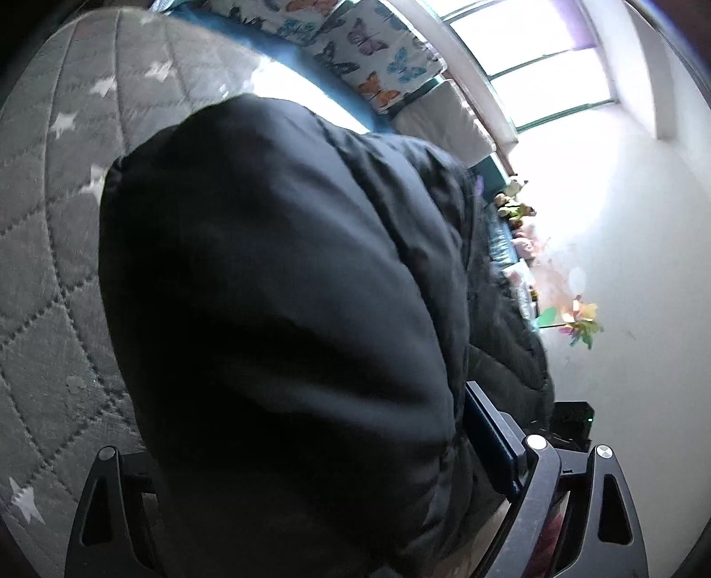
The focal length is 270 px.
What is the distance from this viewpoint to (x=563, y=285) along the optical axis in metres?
1.43

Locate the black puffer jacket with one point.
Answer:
(276, 289)

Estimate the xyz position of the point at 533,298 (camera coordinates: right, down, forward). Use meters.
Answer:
(1.065, -0.054, 1.398)

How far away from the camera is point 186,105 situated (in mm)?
134

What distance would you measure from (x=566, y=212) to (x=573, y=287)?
0.62m

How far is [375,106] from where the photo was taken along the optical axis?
1173 mm

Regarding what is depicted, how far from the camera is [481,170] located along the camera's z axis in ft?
5.35

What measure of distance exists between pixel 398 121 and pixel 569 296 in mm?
1504

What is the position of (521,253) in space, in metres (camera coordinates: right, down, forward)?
(1.143, -0.371, 1.627)

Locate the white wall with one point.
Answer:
(630, 222)

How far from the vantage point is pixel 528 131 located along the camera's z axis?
1.91 meters

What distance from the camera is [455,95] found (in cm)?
112.6

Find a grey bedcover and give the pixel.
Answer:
(48, 231)

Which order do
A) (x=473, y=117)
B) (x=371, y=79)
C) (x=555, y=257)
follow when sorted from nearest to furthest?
(x=371, y=79) < (x=473, y=117) < (x=555, y=257)

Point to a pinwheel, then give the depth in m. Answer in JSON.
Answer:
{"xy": [573, 320], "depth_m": 1.107}

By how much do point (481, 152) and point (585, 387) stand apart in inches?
63.74

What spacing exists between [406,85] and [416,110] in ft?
0.60

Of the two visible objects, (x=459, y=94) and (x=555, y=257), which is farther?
(x=555, y=257)

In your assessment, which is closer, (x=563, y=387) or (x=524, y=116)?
(x=563, y=387)

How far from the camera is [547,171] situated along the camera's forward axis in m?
1.70

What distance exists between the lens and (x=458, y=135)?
1.33 m
